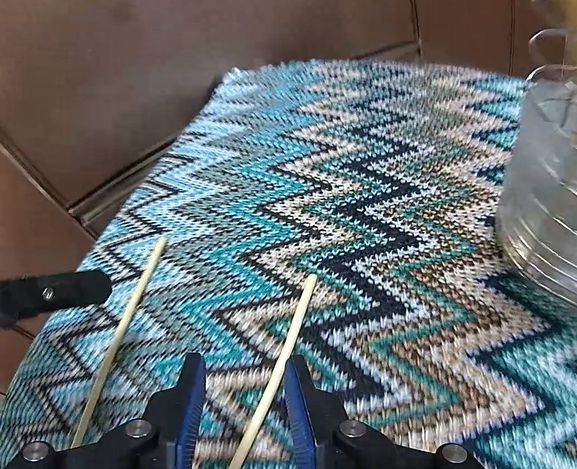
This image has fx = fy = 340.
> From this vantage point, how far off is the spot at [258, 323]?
Its depth is about 179 mm.
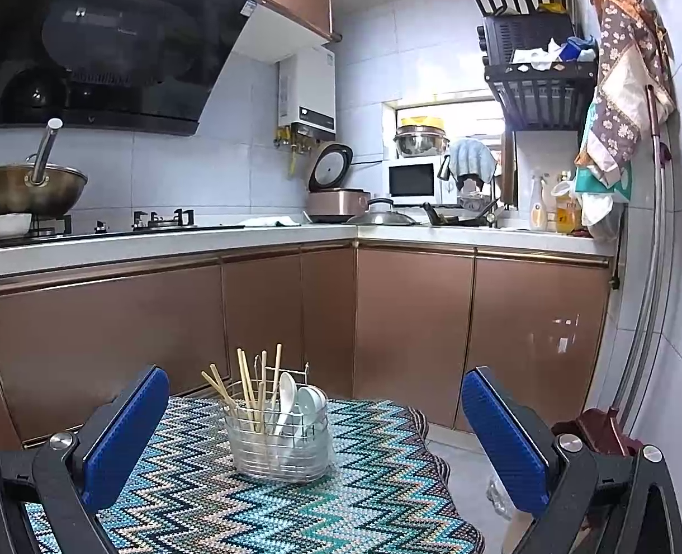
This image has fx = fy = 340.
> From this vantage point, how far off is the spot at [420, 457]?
Its depth is about 484 mm.
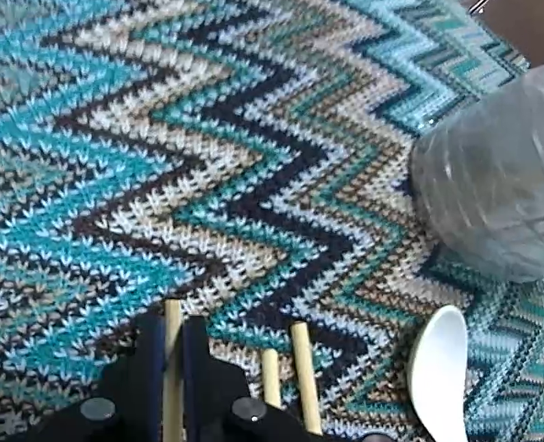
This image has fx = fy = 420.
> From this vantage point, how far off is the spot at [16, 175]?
Its depth is about 117 mm.
